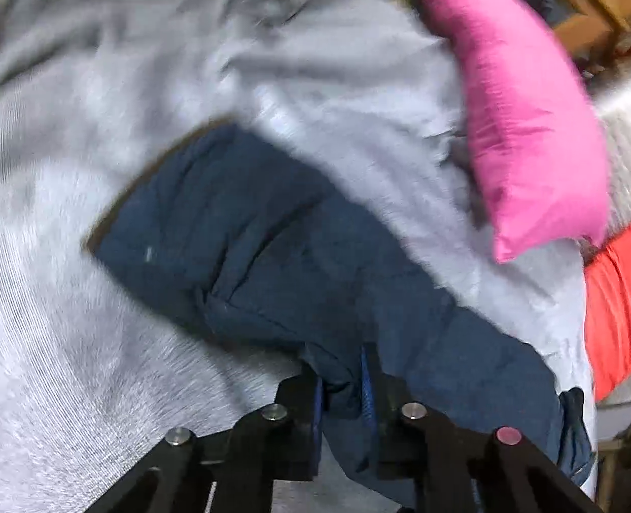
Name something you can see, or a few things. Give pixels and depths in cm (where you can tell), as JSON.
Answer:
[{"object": "grey blanket", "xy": [59, 207]}, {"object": "navy jacket", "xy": [257, 239], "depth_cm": 16.1}, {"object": "pink pillow", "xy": [526, 116], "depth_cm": 26.2}]

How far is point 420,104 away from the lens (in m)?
0.33

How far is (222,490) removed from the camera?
0.164ft

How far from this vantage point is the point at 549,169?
261mm

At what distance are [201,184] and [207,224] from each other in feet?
0.10

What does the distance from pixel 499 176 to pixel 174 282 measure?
1.153ft

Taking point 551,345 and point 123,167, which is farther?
point 551,345

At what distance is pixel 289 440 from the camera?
7.2cm

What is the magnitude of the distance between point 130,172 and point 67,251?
0.08 metres

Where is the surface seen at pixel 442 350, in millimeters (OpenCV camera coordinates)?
(68, 51, 154)

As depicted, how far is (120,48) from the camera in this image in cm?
20.6

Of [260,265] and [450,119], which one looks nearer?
[260,265]

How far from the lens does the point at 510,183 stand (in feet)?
0.98

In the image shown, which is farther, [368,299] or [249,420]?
[368,299]

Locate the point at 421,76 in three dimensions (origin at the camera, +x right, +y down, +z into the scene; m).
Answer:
(0.125, -0.221, 0.320)

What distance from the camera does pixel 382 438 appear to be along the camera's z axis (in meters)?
0.07

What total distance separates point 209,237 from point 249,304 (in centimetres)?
4.3

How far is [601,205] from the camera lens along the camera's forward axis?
290 millimetres
